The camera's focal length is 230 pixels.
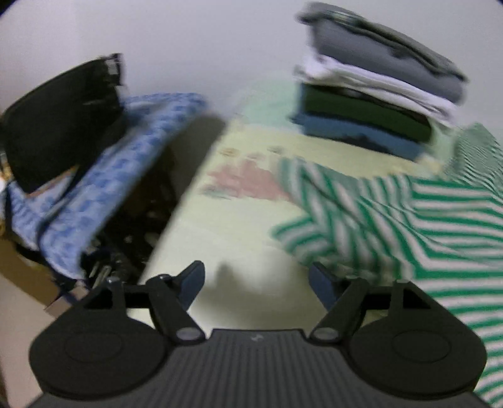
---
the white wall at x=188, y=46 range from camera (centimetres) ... 44.3
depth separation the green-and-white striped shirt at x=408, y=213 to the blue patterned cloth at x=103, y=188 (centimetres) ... 5.4
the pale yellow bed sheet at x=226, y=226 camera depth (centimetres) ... 22.0
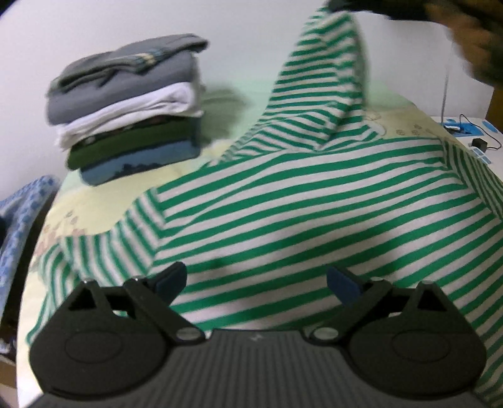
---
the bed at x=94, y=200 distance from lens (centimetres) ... 28.6
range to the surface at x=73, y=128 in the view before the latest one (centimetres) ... 26.7
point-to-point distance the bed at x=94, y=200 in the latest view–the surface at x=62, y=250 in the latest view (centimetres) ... 10.6
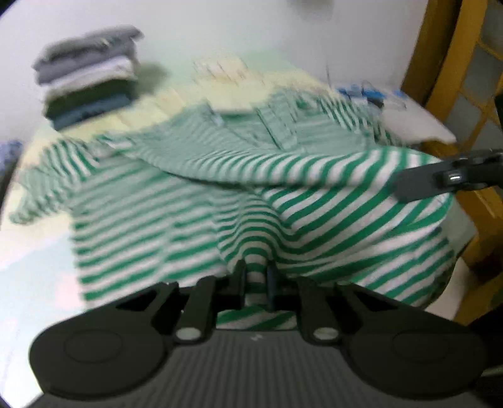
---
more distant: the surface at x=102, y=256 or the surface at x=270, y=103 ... surface at x=270, y=103
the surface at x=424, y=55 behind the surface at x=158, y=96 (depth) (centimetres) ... 45.0
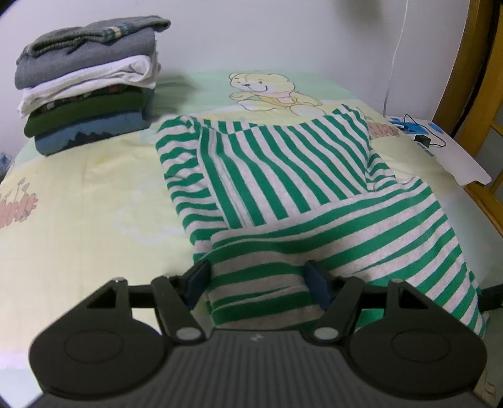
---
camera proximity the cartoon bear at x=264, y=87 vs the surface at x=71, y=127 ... surface at x=71, y=127
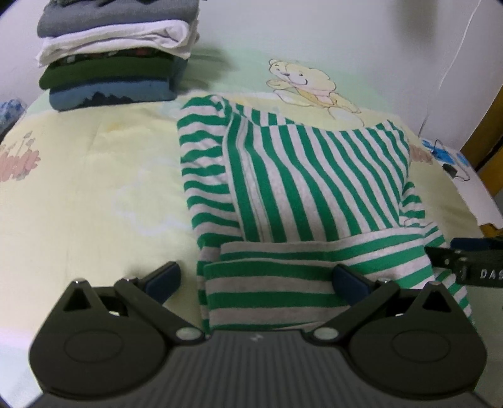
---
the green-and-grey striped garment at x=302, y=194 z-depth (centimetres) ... 17.0
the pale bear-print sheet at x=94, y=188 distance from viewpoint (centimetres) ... 17.2
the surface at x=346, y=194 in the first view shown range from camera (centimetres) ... 22.3
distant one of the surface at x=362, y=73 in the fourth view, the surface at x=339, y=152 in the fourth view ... surface at x=362, y=73 in the fourth view
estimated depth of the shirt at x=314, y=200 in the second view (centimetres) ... 22.3
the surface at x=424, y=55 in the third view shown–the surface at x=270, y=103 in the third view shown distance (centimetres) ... 132.1
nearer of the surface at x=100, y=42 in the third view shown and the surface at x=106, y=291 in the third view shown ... surface at x=106, y=291 in the third view shown
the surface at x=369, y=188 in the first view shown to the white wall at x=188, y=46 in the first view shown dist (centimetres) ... 50.9
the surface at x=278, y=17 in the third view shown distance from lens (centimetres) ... 58.2
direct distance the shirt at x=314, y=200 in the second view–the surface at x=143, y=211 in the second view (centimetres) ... 18.3
